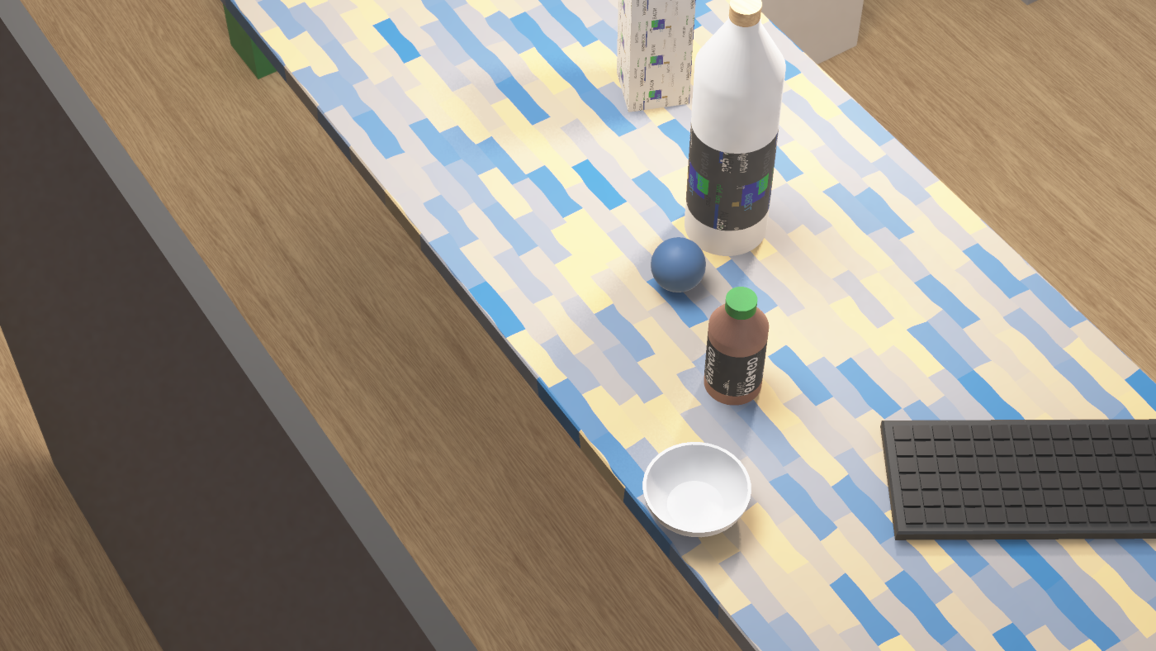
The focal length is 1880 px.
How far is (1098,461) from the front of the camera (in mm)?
1789

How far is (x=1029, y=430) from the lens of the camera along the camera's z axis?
1815 mm

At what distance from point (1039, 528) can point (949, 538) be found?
8.4cm

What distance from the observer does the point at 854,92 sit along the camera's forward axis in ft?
10.978

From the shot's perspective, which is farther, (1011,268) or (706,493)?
(1011,268)

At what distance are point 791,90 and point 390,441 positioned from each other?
101.7 cm

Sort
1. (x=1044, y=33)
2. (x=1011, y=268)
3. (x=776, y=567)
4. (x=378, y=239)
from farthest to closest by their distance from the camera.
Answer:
1. (x=1044, y=33)
2. (x=378, y=239)
3. (x=1011, y=268)
4. (x=776, y=567)

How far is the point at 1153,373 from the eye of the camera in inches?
116.35

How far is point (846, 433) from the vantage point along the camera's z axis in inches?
72.08

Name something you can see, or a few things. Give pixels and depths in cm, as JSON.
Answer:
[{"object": "bowl", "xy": [696, 489], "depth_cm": 178.5}, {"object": "bottle", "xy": [736, 349], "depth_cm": 178.1}]

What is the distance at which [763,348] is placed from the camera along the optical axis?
1.799 meters

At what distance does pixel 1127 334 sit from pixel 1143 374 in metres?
1.172

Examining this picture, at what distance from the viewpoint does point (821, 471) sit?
1.803 m

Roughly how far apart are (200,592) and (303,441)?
0.838 meters

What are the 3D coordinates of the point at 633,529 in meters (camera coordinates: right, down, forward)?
(0.082, 0.302, 2.775)

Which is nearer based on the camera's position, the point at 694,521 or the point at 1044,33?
the point at 694,521

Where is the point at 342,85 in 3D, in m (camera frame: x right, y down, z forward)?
(-0.268, -0.272, 2.132)

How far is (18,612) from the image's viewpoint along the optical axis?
2.689 meters
